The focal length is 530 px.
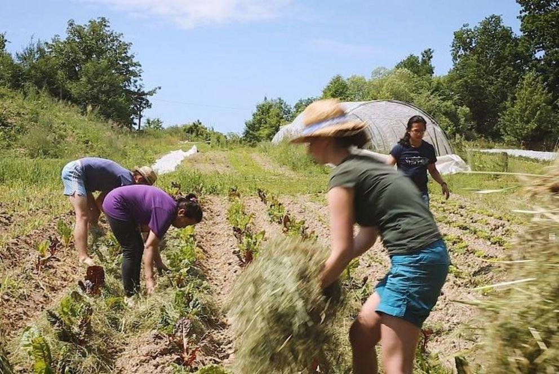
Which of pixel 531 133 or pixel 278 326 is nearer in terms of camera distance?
pixel 278 326

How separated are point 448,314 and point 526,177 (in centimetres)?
286

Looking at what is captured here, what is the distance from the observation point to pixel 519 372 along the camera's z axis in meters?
2.12

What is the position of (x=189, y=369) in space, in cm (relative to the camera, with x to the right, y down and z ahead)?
(-65, 133, 386)

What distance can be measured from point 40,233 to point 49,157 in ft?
40.4

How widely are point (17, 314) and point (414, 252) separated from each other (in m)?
3.62

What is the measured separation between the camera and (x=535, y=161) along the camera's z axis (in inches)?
941

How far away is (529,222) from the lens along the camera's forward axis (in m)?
2.38

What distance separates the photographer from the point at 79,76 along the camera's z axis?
38188 mm

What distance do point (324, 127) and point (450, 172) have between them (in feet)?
46.6

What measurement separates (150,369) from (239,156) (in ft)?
69.7

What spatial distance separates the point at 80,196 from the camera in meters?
6.22

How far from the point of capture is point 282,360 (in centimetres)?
271

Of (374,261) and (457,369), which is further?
(374,261)

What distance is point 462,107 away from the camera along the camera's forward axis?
45562mm

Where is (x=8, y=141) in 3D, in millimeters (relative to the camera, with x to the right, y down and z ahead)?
(-9500, -1592, 18578)

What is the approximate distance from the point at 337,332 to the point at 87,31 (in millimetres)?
42850

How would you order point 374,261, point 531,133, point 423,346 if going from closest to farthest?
point 423,346 → point 374,261 → point 531,133

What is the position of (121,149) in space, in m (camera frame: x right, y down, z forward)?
(-6.62, -1.57, 22.19)

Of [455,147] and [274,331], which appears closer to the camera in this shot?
[274,331]

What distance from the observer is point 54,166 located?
1425cm

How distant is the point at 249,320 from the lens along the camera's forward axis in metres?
2.82

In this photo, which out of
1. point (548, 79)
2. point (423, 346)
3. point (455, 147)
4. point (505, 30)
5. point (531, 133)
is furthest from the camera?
point (505, 30)
